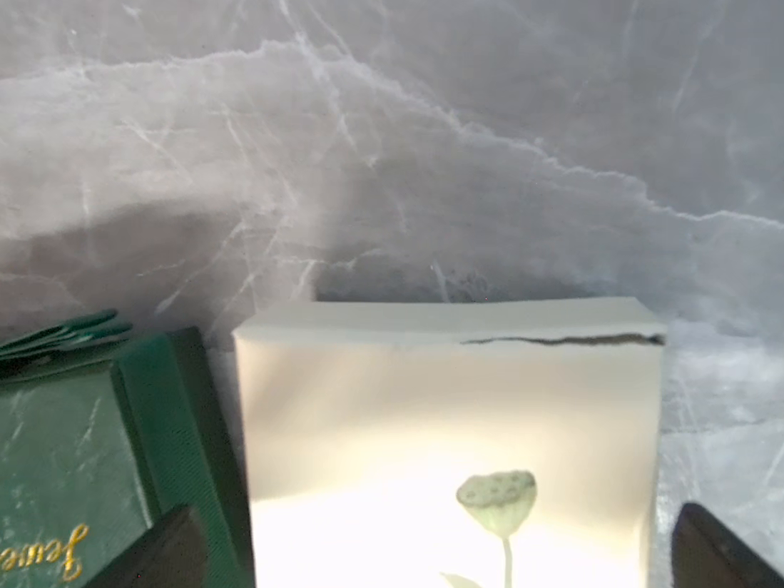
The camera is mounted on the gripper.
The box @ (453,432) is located 2cm from the end effector's fingertips.
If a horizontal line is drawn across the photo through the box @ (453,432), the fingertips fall below it.
